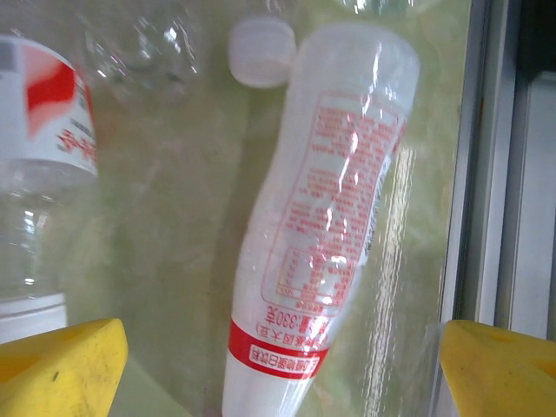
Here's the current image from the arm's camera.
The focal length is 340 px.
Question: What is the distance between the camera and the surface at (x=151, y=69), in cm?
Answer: around 19.0 cm

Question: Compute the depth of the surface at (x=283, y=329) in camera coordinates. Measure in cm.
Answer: around 13.3 cm

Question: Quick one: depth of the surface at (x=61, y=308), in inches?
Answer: around 6.0 in

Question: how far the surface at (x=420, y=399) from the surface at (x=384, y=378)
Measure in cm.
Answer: around 2.2 cm

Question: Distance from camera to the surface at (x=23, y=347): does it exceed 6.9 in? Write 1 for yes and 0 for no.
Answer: 0

